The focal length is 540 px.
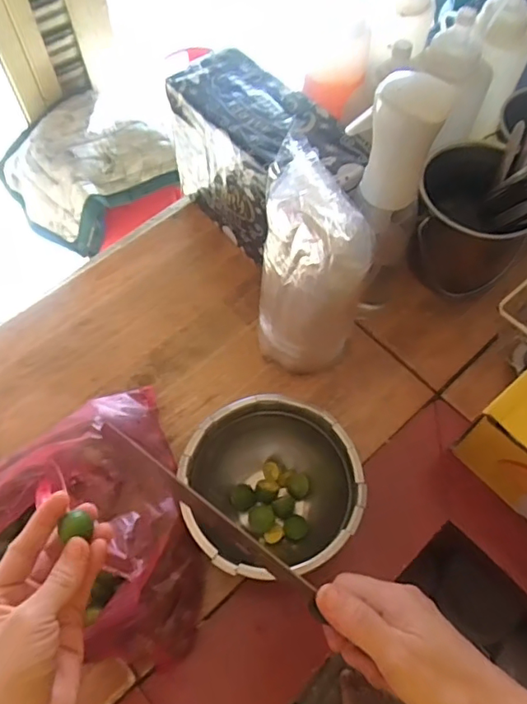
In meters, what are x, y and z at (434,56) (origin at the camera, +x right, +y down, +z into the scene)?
(0.183, -0.316, 0.584)

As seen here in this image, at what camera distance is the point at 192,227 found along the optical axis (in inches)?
27.75

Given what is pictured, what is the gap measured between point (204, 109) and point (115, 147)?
0.657 m

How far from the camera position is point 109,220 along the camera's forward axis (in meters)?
1.240

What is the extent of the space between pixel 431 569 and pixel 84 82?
1.274m

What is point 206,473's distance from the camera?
0.514 m

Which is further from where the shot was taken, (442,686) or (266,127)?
(266,127)

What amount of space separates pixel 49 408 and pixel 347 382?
325mm

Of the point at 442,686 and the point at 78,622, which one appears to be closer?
the point at 442,686

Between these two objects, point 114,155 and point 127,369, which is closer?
point 127,369

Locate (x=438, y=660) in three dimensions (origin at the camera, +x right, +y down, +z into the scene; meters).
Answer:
(0.099, 0.174, 0.308)

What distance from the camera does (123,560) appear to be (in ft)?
1.407

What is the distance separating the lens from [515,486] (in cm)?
51.3

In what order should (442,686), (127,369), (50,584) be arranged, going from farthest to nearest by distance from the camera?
(127,369)
(50,584)
(442,686)

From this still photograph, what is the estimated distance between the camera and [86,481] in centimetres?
46.6

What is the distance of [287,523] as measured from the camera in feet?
1.734

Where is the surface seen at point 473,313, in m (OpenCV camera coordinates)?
(0.255, -0.047, 0.662)

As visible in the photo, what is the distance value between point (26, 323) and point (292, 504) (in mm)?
365

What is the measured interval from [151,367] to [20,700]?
360mm

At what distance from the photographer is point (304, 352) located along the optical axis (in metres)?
0.565

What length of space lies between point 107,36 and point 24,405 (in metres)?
0.985

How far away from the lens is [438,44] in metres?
0.578

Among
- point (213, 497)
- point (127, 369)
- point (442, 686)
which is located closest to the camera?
point (442, 686)
